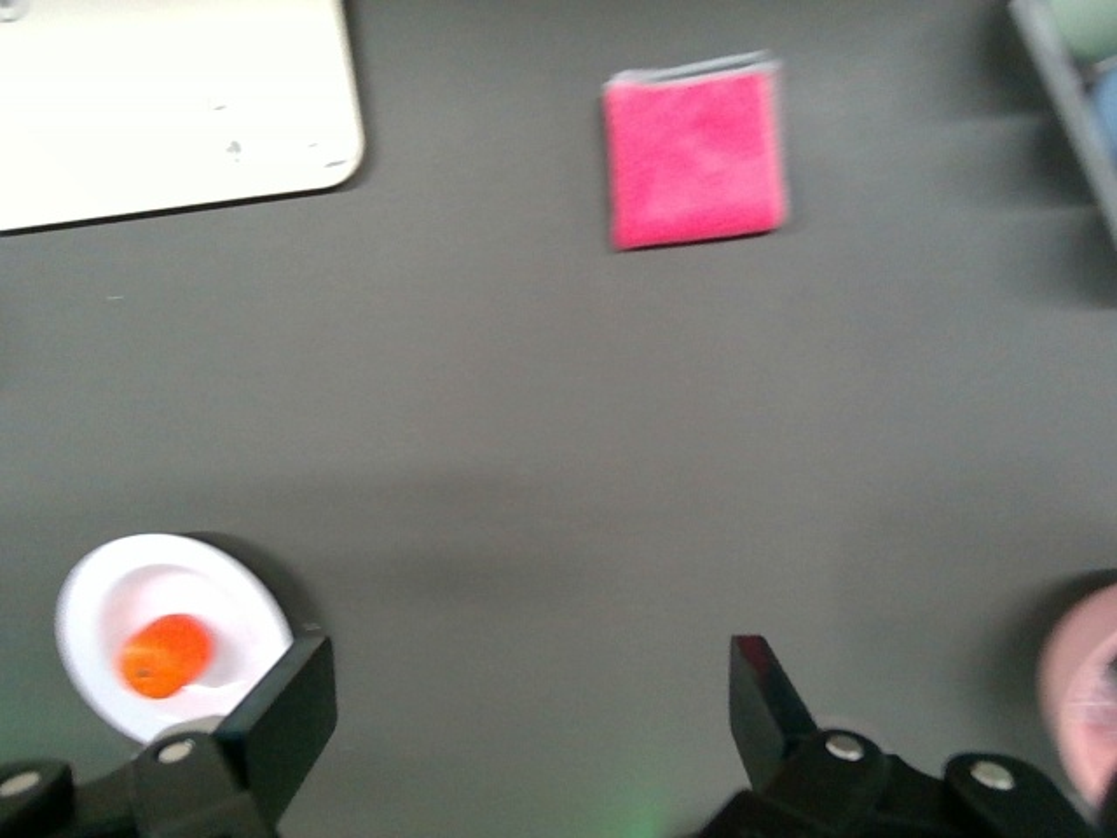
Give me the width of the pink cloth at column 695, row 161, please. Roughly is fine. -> 120 mm
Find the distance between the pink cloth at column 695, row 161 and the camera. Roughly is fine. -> 483 mm
